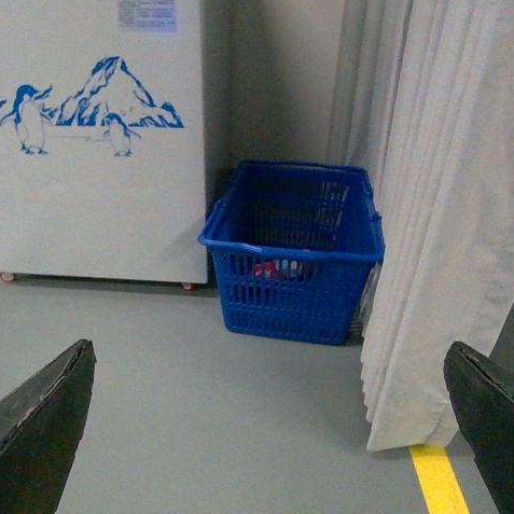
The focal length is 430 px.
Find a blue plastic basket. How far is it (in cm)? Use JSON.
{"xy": [293, 238], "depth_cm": 111.2}
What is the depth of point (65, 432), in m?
0.086
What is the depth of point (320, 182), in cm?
103.1
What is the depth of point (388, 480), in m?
0.628
